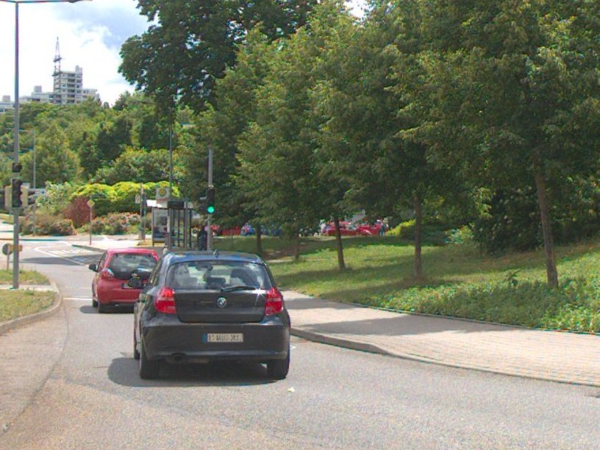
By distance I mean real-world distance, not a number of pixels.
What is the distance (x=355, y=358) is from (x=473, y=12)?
359 inches

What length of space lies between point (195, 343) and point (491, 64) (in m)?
11.4

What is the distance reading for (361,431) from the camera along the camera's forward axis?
393 inches

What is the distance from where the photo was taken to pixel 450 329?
20.3 meters

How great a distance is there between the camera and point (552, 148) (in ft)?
74.3

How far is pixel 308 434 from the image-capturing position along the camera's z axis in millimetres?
9740

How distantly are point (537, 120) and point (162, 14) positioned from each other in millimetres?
44331

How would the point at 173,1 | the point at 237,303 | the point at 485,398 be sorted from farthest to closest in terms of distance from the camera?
the point at 173,1 > the point at 237,303 > the point at 485,398

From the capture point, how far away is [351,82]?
3213 cm

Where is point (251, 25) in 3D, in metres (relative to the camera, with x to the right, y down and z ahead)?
(-2.60, -10.44, 65.59)

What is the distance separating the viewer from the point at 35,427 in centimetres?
1030

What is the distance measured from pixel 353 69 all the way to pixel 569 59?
10.6 m

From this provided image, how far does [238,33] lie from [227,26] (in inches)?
240

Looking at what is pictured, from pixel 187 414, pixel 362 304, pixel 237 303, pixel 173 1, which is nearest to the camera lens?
pixel 187 414

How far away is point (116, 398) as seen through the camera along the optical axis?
1219cm

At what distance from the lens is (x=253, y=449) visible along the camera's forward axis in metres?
9.07

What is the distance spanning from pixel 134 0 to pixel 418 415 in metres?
57.9

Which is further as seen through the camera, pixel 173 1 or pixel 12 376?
pixel 173 1

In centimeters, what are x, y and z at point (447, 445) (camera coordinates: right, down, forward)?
(114, 163, 915)

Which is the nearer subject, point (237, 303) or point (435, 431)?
point (435, 431)

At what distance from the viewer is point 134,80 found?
68806 millimetres

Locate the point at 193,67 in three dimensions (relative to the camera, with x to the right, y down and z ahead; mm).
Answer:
(-5972, -8486, 67554)

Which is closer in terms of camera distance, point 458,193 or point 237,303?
point 237,303
